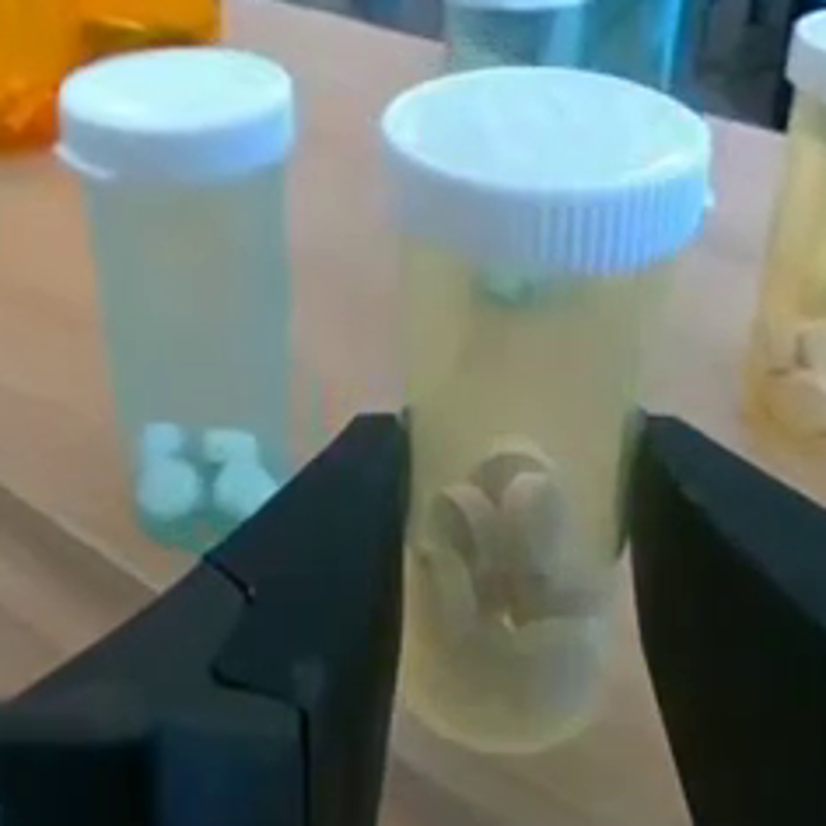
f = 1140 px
Slicing the image top to bottom at a point between the pale yellow bottle at (523, 435) and the pale green bottle at (180, 295), would the pale green bottle at (180, 295) be in the left or right half?

Left

Tap the pale green bottle at (180, 295) on its side nearest the pale yellow bottle at (523, 435). Does it scoot right or left as the camera sees it?

Left

